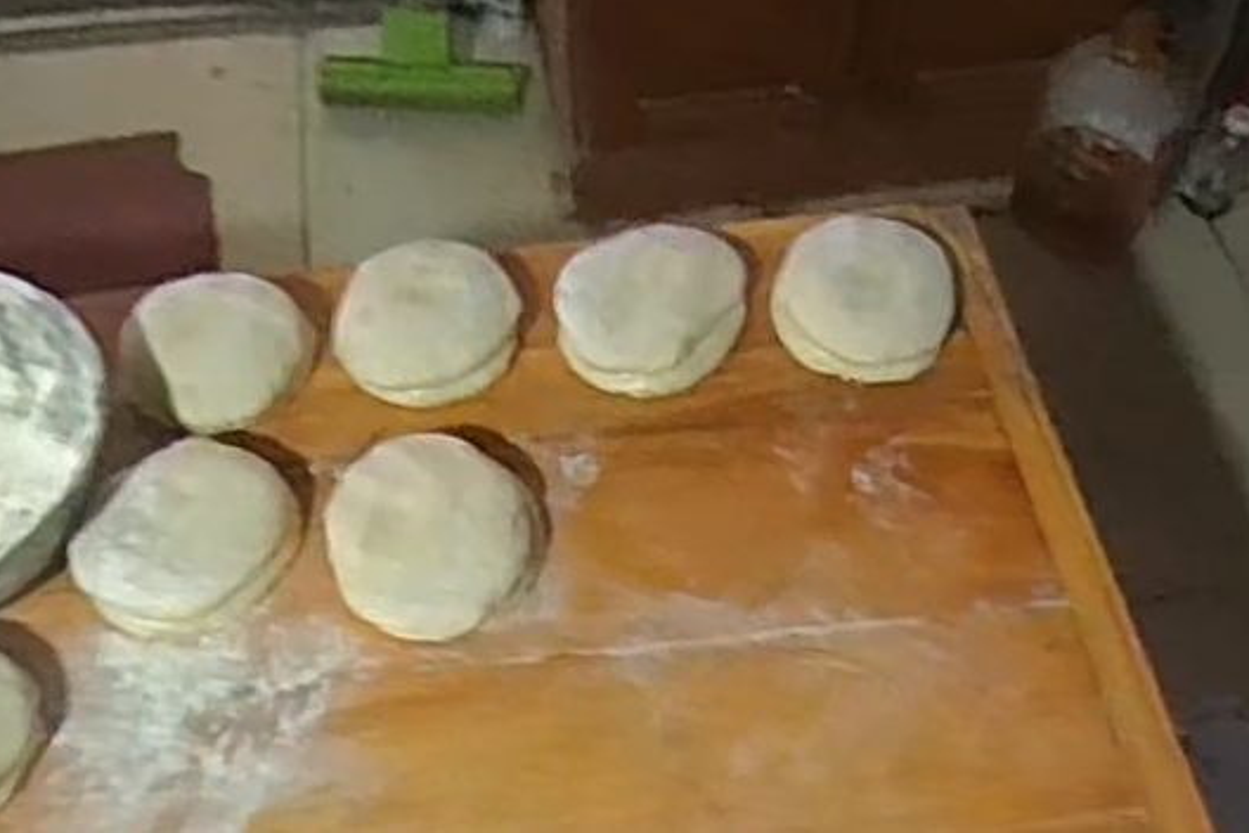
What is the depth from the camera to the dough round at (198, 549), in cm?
68.8
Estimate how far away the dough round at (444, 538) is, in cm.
69.7
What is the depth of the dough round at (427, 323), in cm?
77.9
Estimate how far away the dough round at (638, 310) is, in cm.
78.9
